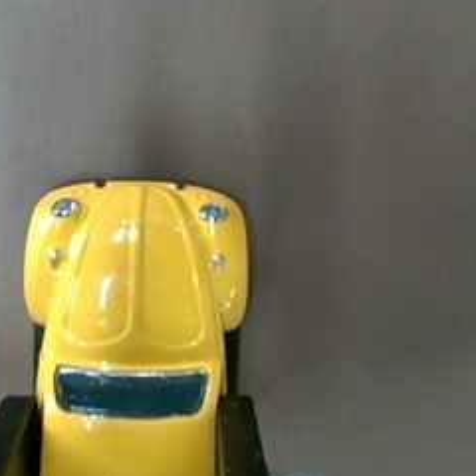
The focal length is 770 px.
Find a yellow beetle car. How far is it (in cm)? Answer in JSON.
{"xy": [137, 286], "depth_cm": 15.3}
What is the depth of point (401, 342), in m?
0.173
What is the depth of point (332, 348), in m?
0.173
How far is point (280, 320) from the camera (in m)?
0.172
